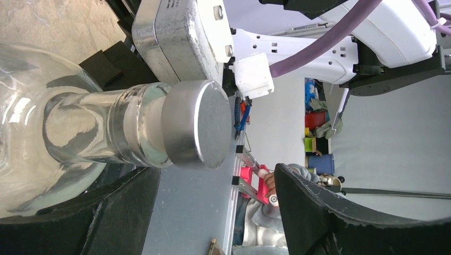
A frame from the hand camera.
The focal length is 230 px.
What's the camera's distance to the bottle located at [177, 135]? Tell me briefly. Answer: The depth is 7.2cm.
